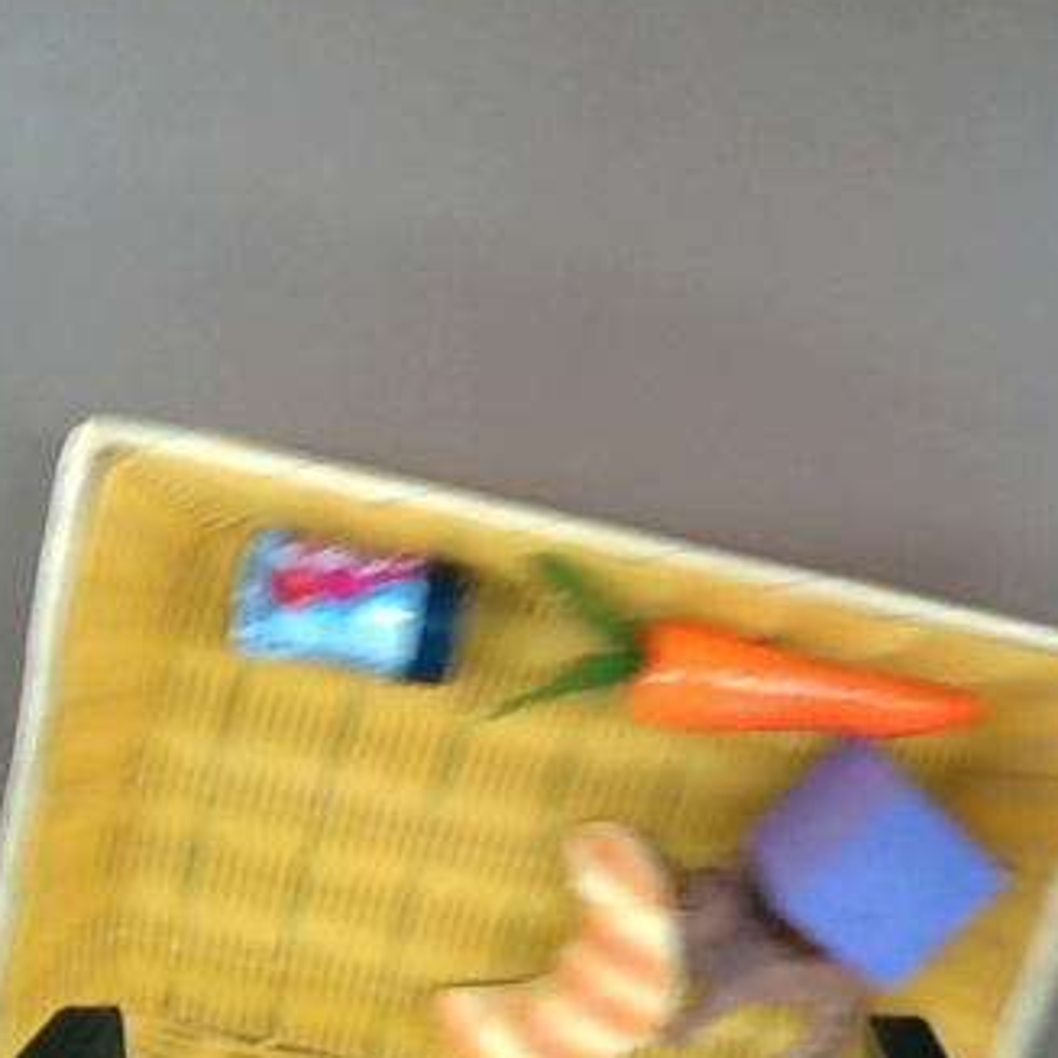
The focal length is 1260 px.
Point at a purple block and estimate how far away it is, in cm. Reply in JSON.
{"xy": [875, 871], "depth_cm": 45.5}
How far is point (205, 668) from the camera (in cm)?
49.4
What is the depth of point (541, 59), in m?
0.46
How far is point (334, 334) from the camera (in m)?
0.47
